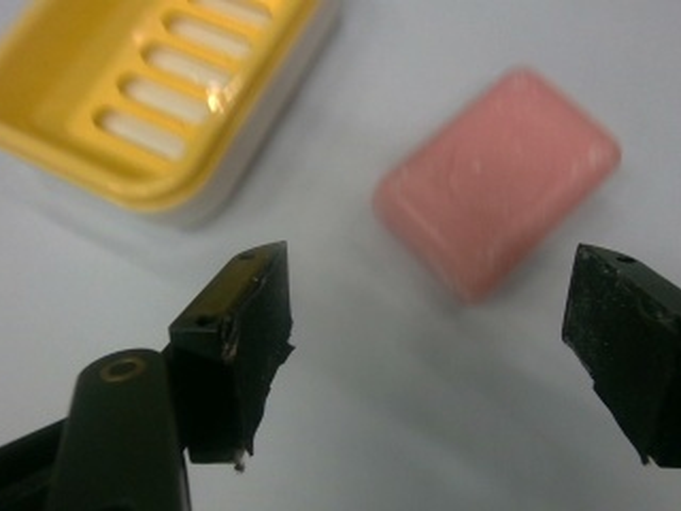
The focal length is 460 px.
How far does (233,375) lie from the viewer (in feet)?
0.23

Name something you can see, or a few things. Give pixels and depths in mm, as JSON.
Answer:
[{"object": "soap", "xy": [496, 182], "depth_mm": 148}, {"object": "dish", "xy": [60, 160], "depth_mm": 161}]

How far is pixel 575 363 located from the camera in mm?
158

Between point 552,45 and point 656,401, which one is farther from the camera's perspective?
point 552,45

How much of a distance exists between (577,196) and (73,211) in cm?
19.1

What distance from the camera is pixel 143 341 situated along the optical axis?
177 millimetres

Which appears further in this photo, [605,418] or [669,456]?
[605,418]

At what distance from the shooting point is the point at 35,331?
18.3cm

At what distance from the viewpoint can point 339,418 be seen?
0.16 meters

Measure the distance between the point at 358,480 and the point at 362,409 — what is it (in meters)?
0.02

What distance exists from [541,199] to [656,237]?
0.06 metres

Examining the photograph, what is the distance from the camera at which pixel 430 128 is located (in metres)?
0.19

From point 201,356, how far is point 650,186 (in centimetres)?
18.2

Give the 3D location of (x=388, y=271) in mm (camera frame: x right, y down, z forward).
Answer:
(18, 6, 174)

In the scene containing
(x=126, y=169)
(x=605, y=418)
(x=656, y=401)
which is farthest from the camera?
(x=126, y=169)

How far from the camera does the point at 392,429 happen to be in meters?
0.16

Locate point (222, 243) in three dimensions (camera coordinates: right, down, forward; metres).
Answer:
(-0.045, -0.005, 0.184)

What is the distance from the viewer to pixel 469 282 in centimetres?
14.2
